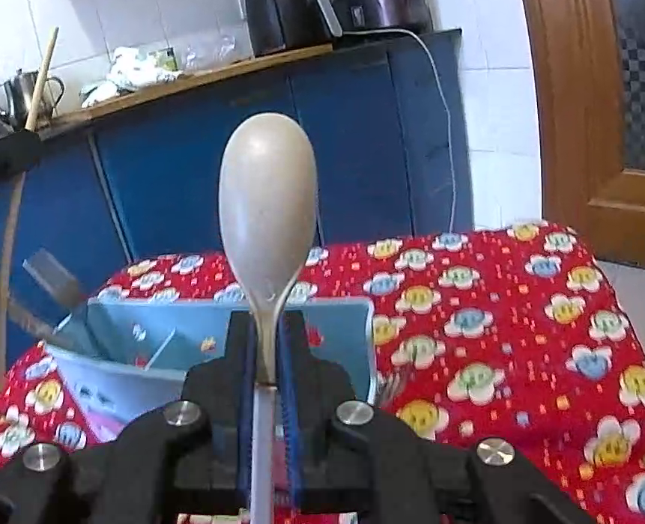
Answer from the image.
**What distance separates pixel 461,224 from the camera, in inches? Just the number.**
65.6

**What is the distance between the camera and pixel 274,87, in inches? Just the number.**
37.4

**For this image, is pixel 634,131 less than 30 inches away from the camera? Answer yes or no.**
No

